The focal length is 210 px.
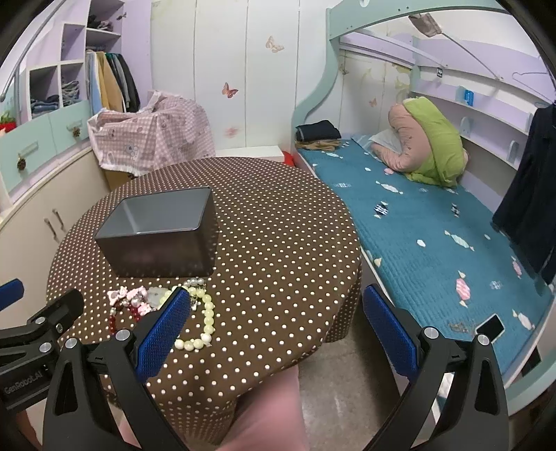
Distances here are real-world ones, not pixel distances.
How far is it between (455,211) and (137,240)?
136.9 centimetres

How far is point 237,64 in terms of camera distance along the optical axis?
1.28m

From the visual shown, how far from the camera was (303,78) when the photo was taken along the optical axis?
55.30 inches

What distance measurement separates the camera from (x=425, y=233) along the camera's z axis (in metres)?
0.74

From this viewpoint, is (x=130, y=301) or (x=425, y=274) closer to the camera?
(x=130, y=301)

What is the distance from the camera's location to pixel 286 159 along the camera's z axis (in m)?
1.61

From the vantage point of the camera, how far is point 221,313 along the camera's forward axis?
20.3 centimetres

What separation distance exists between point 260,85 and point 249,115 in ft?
0.88

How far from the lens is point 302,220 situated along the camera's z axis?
1.073ft

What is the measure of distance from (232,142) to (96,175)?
112.8 centimetres

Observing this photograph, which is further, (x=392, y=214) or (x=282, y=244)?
(x=392, y=214)

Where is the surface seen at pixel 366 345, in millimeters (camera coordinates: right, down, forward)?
(417, 513, 802)

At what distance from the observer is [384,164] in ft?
4.45

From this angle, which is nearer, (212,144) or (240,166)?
(240,166)

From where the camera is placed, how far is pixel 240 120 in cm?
158.4

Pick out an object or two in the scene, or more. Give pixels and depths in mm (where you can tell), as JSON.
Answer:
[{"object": "teal cover", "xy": [434, 236], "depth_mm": 729}, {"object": "pale yellow bead bracelet", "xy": [205, 321]}, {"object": "grey metal box", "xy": [163, 231], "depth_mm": 197}]

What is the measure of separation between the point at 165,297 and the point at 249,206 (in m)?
0.21

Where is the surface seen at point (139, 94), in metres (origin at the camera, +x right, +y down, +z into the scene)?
(-1.059, -1.078, 1.182)
